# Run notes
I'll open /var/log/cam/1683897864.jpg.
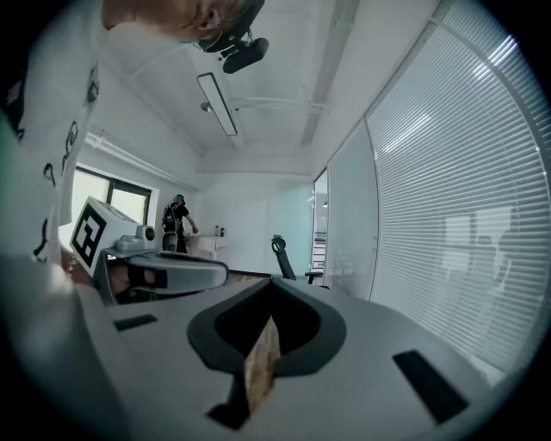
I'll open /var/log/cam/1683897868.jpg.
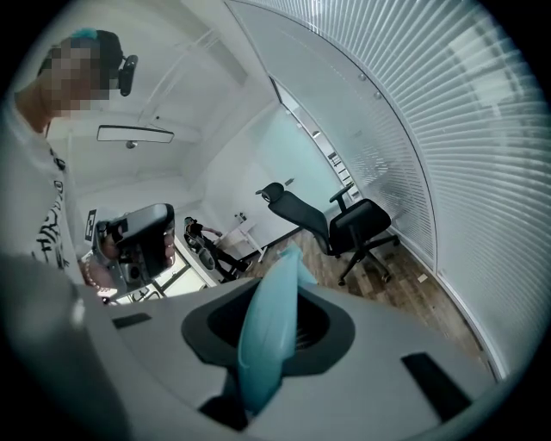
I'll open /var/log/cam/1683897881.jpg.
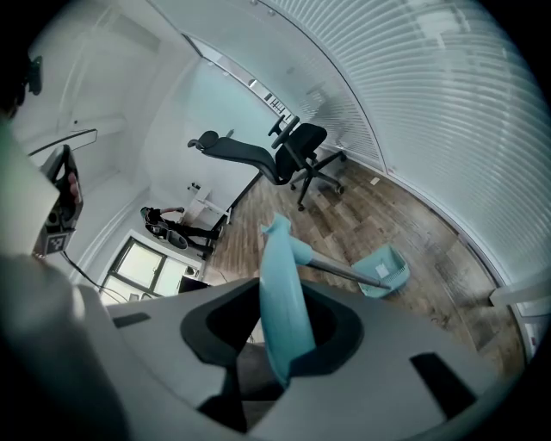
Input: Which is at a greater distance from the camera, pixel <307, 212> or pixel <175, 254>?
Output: I'd go with pixel <175, 254>.
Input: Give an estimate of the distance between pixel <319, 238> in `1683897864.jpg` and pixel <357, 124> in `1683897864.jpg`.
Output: Around 2.60 m.
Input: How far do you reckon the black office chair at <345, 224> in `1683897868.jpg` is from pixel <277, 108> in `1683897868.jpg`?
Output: About 2.66 m.
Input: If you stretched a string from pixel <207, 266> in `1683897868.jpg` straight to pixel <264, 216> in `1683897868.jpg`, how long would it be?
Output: Roughly 1.64 m.
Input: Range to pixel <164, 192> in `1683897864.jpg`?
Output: Pixel <164, 192> in `1683897864.jpg` sits about 2.33 m away.
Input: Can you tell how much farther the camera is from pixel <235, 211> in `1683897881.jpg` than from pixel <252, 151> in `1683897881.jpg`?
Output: Depth difference is 1.89 m.
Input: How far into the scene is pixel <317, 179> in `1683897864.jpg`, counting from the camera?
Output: Maybe 2.88 m.
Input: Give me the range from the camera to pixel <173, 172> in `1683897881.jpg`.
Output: It's about 2.34 m away.
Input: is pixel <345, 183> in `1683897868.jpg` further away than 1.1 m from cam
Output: Yes.
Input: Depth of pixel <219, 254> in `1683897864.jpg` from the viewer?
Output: It's 3.00 m away.
